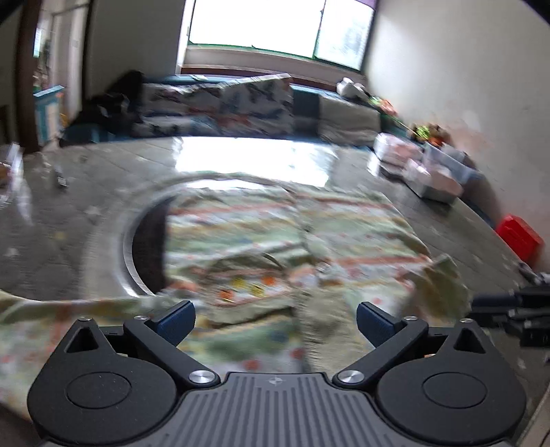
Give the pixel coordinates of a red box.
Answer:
(518, 238)

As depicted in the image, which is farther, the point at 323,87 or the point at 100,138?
the point at 323,87

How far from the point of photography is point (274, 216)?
32.4cm

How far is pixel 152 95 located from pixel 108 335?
190.2cm

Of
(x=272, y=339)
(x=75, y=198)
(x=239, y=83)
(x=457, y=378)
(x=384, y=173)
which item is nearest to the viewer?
(x=457, y=378)

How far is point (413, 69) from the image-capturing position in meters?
1.79

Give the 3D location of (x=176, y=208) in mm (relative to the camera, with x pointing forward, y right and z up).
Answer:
(298, -124, 41)

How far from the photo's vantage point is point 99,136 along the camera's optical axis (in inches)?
40.73

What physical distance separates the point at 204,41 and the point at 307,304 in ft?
9.31

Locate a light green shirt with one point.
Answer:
(262, 241)

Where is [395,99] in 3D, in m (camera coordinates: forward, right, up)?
(2.135, 1.226, 1.471)

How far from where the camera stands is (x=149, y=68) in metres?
1.44

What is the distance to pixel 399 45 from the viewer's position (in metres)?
1.85

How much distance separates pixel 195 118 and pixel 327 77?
1.73m

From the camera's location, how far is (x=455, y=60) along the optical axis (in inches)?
51.68

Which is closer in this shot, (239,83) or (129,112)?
(129,112)

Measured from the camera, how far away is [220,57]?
6.588 ft

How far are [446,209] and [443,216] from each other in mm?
47

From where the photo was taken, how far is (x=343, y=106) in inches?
73.30
